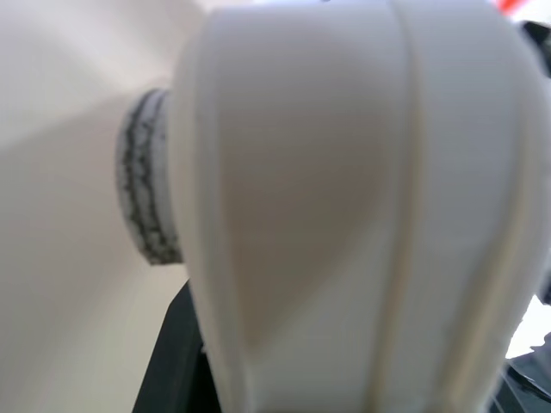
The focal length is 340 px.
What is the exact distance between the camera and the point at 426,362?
2.44 inches

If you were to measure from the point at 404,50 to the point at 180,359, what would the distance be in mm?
69

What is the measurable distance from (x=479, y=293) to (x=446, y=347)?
0.01 m

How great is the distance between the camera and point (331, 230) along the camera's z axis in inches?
2.12

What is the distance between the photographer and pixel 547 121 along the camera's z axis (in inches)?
2.06

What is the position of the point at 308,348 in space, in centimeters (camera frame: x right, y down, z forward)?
(0.6, 2.5, 6.1)

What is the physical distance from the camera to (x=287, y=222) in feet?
0.17

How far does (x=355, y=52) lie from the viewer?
0.174 feet

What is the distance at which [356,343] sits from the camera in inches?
2.37

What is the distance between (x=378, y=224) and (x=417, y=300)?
0.049ft

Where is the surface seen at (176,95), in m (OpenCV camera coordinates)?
(-0.016, -0.018, 0.054)

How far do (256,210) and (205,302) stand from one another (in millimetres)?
20

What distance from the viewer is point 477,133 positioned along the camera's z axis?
0.05m

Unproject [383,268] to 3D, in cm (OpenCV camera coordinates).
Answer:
(1.8, 1.0, 5.6)

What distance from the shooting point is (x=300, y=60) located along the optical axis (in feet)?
0.17

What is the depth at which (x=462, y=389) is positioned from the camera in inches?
2.58

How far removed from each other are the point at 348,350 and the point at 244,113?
0.04m
